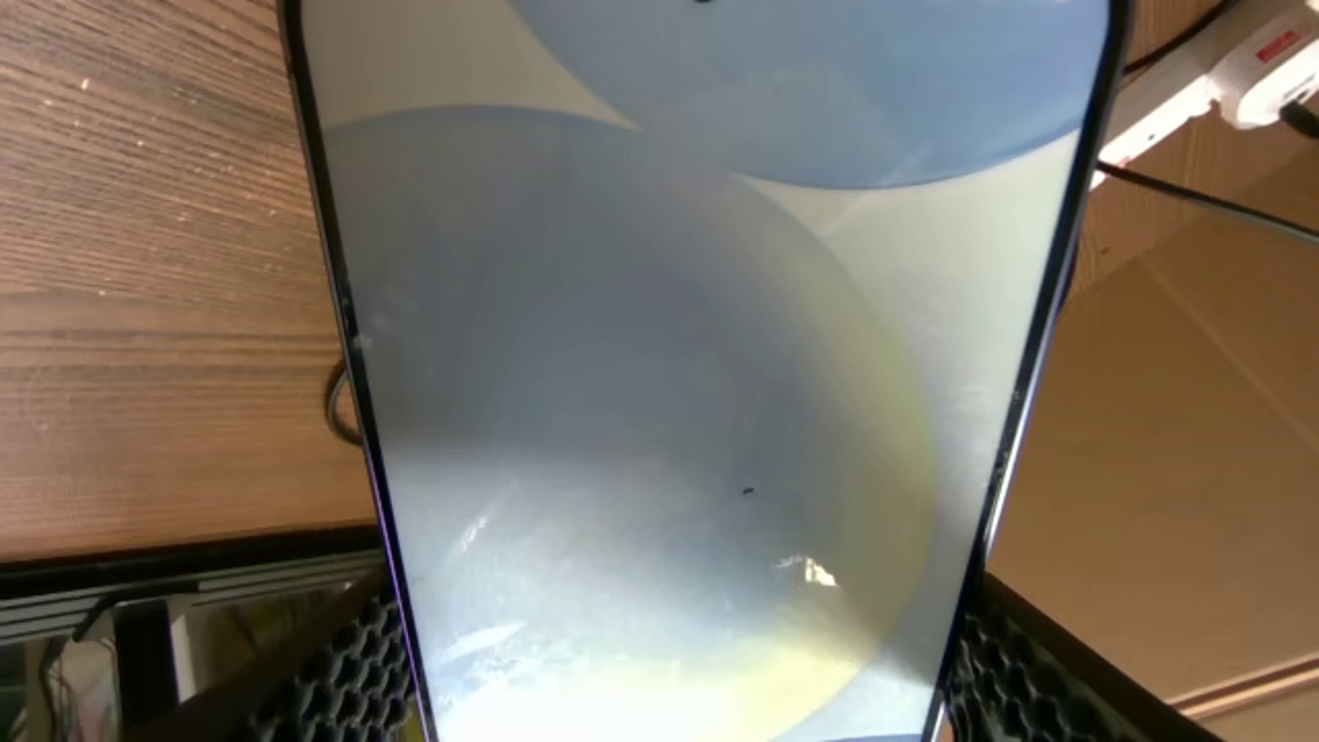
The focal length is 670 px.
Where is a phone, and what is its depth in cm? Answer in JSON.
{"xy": [697, 213], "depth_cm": 6.6}
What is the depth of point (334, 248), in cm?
6.7
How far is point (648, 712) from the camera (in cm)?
9.6
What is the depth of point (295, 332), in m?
0.28
